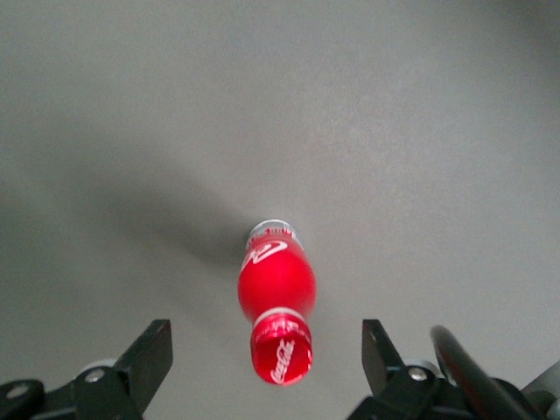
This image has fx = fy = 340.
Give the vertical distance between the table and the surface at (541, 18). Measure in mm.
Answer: 0 millimeters
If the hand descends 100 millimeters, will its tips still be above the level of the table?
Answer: yes
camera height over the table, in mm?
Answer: 305 millimeters
